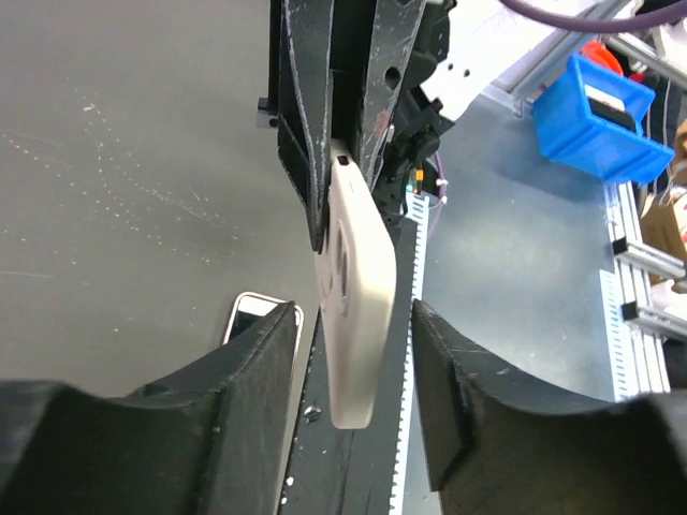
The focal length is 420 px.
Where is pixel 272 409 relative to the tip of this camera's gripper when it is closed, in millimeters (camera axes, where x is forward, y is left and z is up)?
(-42, 21, -20)

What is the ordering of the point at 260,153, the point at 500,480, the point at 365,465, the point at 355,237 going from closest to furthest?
the point at 500,480 < the point at 355,237 < the point at 365,465 < the point at 260,153

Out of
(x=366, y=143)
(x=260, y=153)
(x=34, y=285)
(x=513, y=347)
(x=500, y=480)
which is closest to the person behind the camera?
(x=500, y=480)

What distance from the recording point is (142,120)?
0.486 metres

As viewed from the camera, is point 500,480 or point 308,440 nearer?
point 500,480

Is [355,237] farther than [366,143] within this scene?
No

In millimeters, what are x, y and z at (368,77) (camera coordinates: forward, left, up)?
(185, -9, 80)

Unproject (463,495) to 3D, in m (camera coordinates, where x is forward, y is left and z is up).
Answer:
(0.078, -0.021, -0.044)

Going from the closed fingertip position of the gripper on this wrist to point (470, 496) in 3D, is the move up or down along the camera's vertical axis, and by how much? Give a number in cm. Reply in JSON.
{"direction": "down", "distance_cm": 2.4}

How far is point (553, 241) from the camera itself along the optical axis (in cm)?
69.4

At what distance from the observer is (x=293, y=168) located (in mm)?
226

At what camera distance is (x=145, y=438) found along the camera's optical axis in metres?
0.050

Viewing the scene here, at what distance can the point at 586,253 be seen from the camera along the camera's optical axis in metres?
0.718

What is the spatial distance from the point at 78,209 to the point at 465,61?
1.393 ft

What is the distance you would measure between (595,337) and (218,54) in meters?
0.695

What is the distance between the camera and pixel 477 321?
565mm

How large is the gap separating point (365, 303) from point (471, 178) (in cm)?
60.5

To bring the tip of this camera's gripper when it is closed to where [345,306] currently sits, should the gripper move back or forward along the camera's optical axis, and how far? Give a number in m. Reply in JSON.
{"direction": "back", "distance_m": 0.022}

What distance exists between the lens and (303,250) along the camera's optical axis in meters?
0.506

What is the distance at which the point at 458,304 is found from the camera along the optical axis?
1.852 feet

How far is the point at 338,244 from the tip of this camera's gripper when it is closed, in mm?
25

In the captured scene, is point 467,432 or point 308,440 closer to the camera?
point 467,432

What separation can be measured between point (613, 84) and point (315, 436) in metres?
0.809

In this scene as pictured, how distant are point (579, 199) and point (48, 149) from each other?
811mm

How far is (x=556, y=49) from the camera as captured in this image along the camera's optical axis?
0.727m

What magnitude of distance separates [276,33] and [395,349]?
37.5 cm

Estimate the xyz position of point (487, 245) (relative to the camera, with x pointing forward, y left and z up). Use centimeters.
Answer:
(63.0, -20.9, 2.0)
